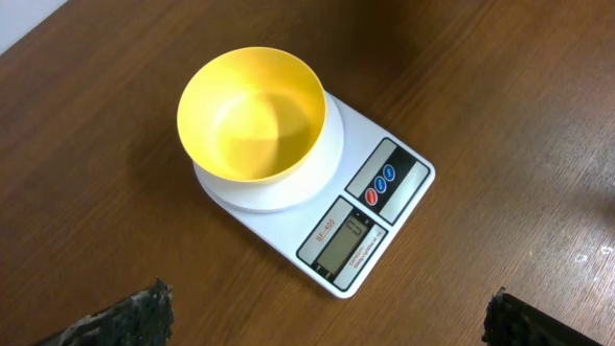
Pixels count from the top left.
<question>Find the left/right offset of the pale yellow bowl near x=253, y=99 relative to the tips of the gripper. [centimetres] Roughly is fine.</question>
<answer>Left 8 cm.</answer>
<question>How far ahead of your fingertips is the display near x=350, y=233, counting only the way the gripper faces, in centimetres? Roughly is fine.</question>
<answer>Approx. 19 cm.</answer>
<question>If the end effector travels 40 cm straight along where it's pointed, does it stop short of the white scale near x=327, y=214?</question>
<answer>No.</answer>
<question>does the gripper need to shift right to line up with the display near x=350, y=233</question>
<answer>Yes.</answer>
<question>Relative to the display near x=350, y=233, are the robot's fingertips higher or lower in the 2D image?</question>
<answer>Lower.</answer>
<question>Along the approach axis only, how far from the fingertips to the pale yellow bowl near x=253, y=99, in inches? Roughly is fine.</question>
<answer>Approx. 10 in.</answer>
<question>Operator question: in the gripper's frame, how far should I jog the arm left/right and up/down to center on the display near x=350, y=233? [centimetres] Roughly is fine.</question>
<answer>Right 2 cm, down 10 cm.</answer>
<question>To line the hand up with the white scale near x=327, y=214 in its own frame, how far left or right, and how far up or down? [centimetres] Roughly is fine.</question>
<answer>Left 1 cm, down 9 cm.</answer>
